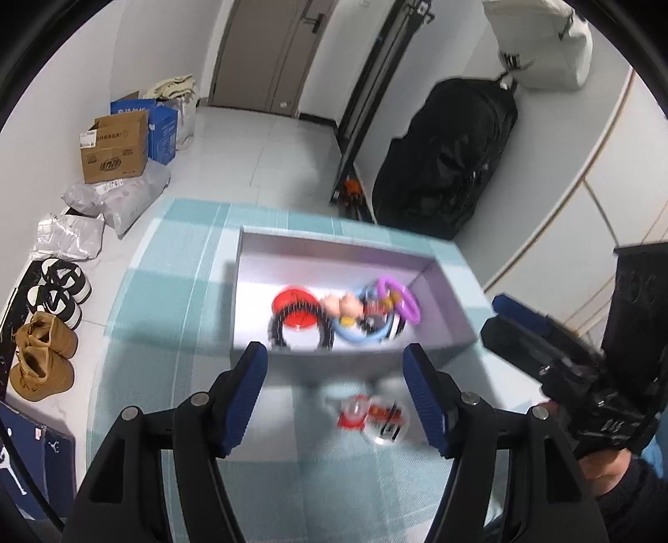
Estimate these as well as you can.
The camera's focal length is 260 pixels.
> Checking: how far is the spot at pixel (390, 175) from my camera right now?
Approx. 570 mm.
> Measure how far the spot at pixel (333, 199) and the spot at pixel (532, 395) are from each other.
Approx. 1040 mm.
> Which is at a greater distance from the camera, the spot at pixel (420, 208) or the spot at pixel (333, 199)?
The spot at pixel (333, 199).
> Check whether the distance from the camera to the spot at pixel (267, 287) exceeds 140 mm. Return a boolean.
True
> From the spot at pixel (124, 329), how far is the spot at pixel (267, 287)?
Approx. 131 mm.
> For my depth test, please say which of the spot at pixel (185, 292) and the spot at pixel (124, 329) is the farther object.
The spot at pixel (185, 292).
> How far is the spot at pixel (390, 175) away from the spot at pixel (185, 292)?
Approx. 535 mm.
